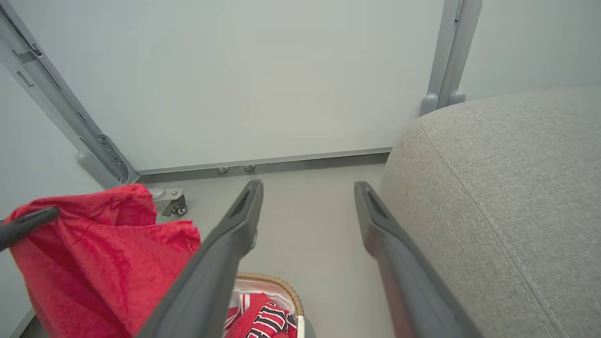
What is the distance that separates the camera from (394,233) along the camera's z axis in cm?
7.8

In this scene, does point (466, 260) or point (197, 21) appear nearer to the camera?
point (466, 260)

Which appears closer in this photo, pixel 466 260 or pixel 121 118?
pixel 466 260

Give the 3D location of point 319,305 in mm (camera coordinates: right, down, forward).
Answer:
(42, 277, 464)

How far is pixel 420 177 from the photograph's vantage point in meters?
0.293

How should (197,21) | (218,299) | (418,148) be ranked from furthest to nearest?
1. (197,21)
2. (418,148)
3. (218,299)

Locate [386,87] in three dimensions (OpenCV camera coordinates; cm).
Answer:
(21.8, -20.5, 57.4)

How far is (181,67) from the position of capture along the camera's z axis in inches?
21.95

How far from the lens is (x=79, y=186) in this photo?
57.9 centimetres

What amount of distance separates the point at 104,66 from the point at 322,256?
0.715m

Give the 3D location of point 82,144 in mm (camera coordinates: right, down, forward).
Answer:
(-579, -64, 596)

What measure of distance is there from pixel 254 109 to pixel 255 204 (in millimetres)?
566

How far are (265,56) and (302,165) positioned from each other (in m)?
0.380

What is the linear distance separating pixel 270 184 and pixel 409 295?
705 mm

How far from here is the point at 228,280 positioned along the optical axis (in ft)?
0.238

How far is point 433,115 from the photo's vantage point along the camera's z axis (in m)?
0.343

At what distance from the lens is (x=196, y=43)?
52.1 cm

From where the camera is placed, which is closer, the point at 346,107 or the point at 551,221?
the point at 551,221

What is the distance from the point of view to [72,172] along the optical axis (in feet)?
1.851

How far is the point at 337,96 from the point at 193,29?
36.6cm

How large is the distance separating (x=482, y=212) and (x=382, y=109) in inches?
17.76

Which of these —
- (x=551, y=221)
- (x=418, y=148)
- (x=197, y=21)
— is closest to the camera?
(x=551, y=221)

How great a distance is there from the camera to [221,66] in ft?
1.815
